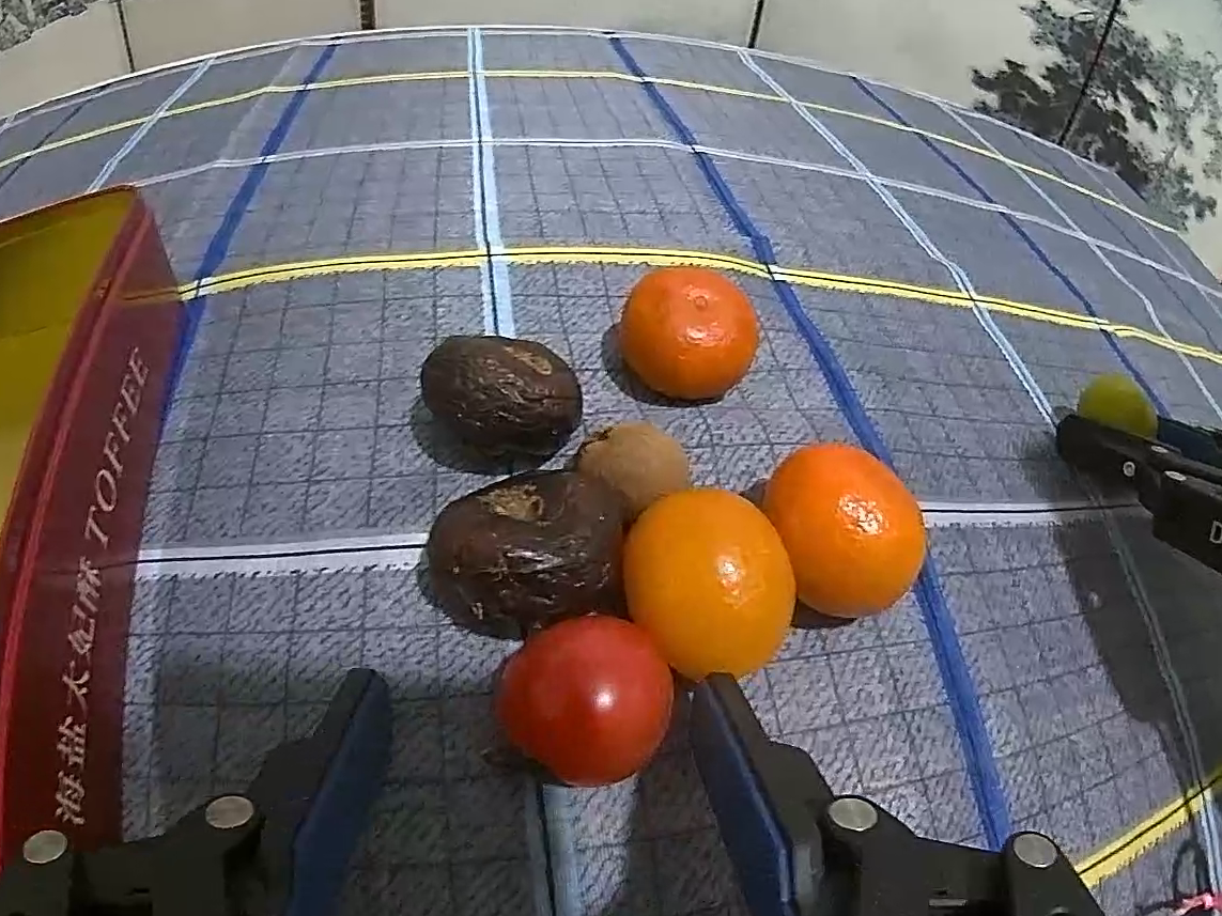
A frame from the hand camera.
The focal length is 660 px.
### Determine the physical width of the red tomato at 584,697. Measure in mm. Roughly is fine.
31

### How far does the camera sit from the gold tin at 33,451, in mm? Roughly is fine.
99

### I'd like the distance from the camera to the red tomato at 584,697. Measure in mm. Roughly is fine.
105

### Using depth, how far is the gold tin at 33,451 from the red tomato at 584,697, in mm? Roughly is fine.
113

